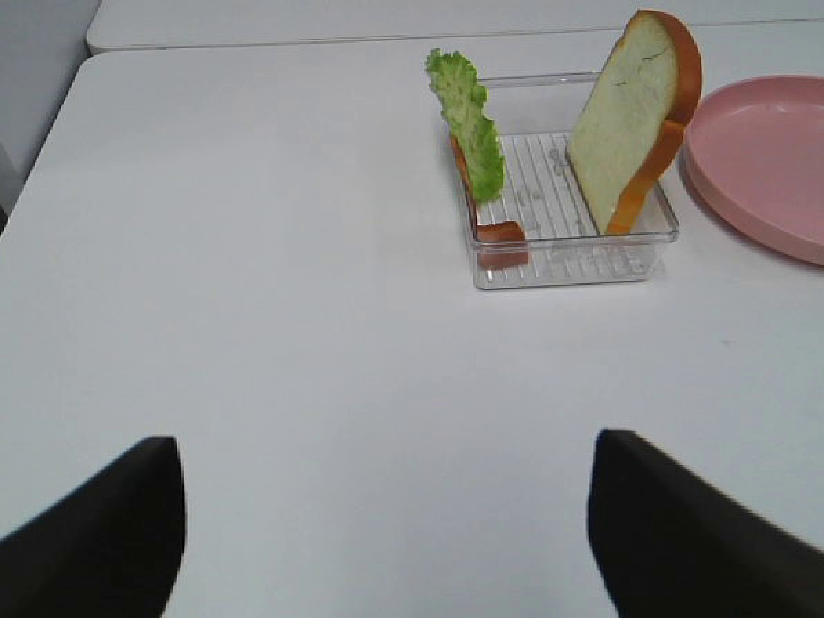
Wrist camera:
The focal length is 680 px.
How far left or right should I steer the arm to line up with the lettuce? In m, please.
0.059 m to the right

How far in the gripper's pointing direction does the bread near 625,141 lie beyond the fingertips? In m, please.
0.371 m

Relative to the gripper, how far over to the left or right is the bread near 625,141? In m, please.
0.169 m to the right

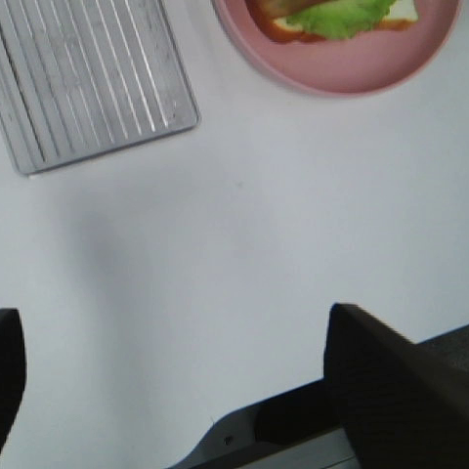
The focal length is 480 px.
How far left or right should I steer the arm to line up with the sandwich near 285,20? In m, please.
0.091 m to the right

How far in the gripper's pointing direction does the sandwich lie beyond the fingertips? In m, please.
0.302 m

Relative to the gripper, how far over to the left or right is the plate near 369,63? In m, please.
0.167 m to the right

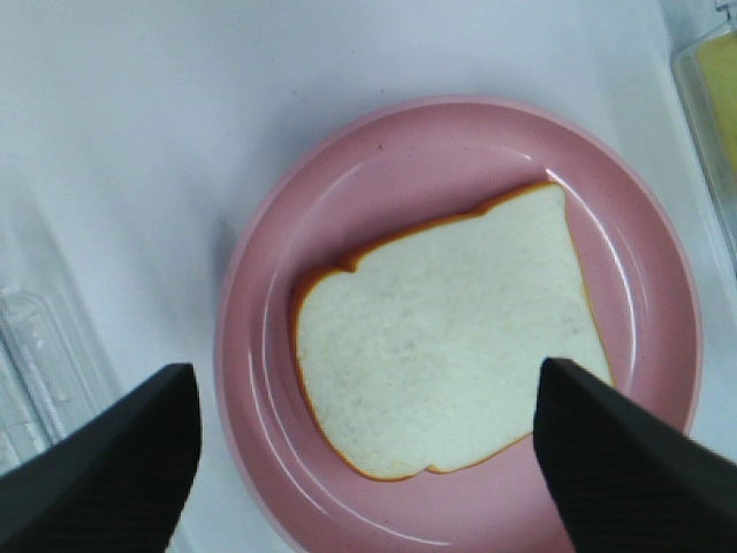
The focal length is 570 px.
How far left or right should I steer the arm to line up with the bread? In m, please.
0.026 m to the right

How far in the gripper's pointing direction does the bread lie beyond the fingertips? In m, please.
0.105 m

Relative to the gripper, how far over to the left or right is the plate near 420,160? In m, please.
0.027 m to the right

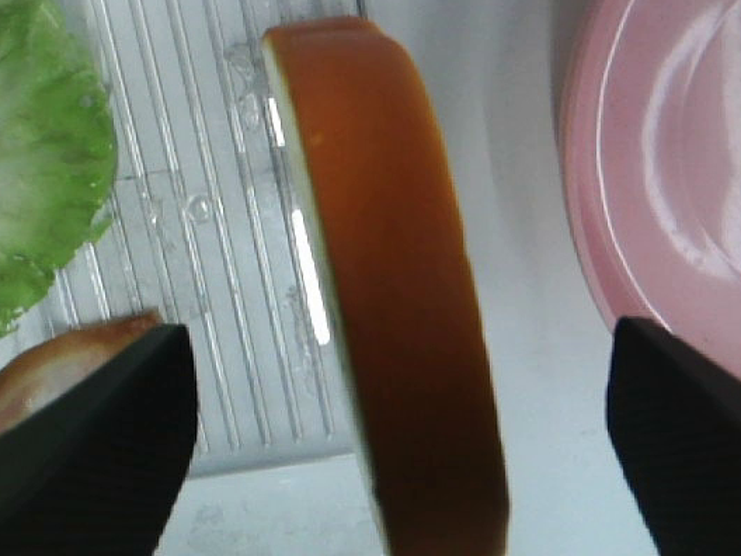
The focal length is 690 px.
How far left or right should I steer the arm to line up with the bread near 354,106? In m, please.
0.006 m to the left

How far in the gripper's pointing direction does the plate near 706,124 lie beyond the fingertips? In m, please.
0.105 m

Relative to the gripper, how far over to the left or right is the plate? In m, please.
0.096 m to the right

